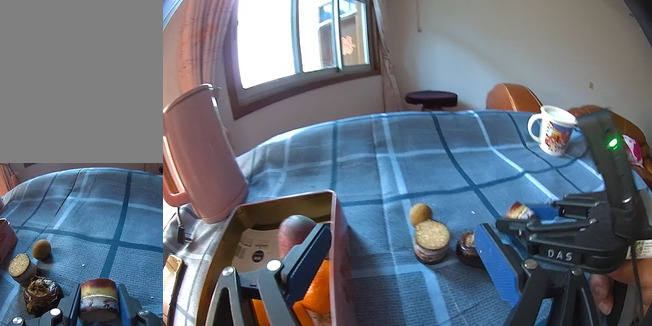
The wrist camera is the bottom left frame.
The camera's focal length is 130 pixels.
1. To pick up the cylinder at (99,301), how wide is it across in cm? Return JSON.
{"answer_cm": 3.1}
